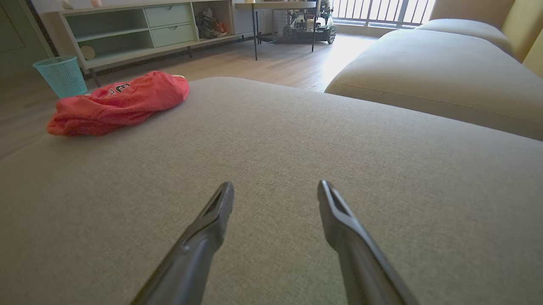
> Work out how far the surface at (x=423, y=31) is from the camera's viewpoint.
a. 92 inches b. 43 inches
b
> What distance is the surface at (x=182, y=20) from the camera at?
a. 18 inches b. 149 inches c. 36 inches d. 74 inches
d
> which is deeper the surface at (x=383, y=142) or the surface at (x=103, y=58)
a. the surface at (x=103, y=58) b. the surface at (x=383, y=142)
a
> Distance of the surface at (x=458, y=34) from the lens?
a. 62 inches b. 40 inches
b
> Tell me the distance from the viewpoint to the surface at (x=401, y=228).
a. 11 inches b. 3 inches c. 6 inches d. 1 inch
c
> Depth estimate for the surface at (x=256, y=73), please.
a. 236 inches b. 70 inches c. 433 inches d. 129 inches
b
> Taking depth into account, what's the distance between the surface at (x=256, y=73) and the surface at (x=401, y=228)?
a. 138 inches b. 73 inches
b
